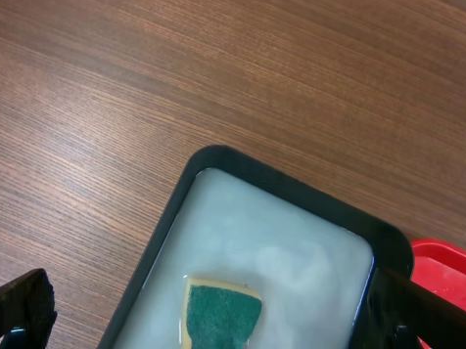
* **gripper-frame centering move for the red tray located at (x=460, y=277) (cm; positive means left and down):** -22.0, 13.2
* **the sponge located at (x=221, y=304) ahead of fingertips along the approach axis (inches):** 3.5
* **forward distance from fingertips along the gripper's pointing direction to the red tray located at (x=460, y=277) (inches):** 5.5
